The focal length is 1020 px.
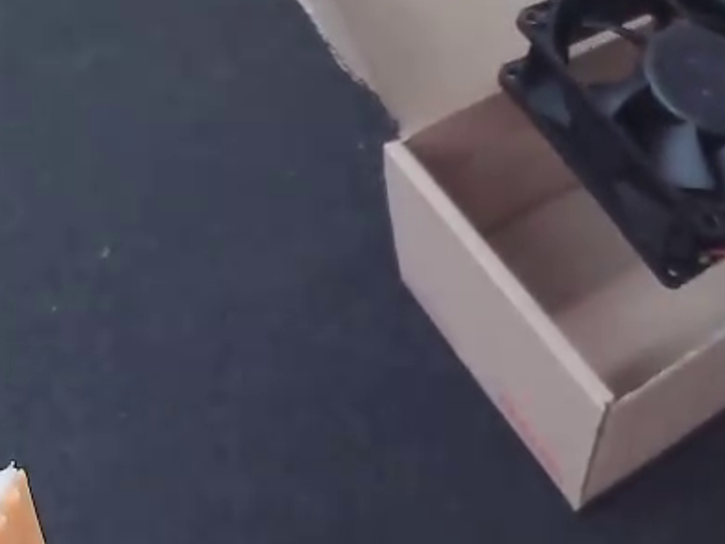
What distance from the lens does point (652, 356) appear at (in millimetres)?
400

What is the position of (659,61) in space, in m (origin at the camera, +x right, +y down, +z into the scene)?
(0.090, -0.066, 0.298)

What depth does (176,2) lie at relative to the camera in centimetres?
54.3

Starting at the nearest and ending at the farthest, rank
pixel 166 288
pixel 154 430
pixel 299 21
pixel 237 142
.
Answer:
pixel 154 430 < pixel 166 288 < pixel 237 142 < pixel 299 21

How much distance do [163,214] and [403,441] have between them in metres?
0.16

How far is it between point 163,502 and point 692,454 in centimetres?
20.8

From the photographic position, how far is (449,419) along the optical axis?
394 millimetres

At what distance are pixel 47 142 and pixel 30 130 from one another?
1.6 centimetres

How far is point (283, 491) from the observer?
1.258 ft

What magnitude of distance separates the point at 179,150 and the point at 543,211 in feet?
0.57

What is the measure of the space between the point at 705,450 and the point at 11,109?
385 millimetres

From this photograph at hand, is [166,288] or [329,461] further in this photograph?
[166,288]

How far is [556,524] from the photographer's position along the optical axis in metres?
0.37

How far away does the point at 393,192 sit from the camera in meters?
0.38

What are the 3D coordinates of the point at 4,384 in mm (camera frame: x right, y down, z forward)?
(-158, 47, 419)

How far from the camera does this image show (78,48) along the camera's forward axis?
531mm

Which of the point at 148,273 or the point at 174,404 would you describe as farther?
the point at 148,273

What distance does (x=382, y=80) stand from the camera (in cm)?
35.9

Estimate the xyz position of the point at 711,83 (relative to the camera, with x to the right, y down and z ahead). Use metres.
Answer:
(0.107, -0.060, 0.296)

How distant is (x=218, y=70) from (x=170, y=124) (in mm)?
40

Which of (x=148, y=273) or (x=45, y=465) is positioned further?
(x=148, y=273)

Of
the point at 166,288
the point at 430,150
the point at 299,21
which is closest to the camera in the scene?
the point at 430,150

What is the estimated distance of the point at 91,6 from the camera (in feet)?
1.80
